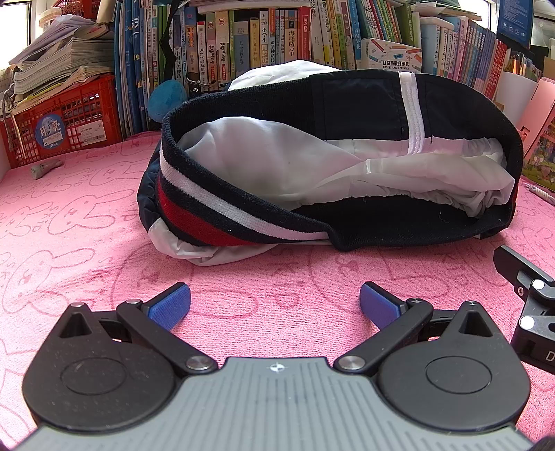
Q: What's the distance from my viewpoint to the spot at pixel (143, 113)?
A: That's 389 mm.
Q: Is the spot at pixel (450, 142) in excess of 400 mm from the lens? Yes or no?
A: No.
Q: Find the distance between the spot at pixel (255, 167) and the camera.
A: Close to 167 mm.
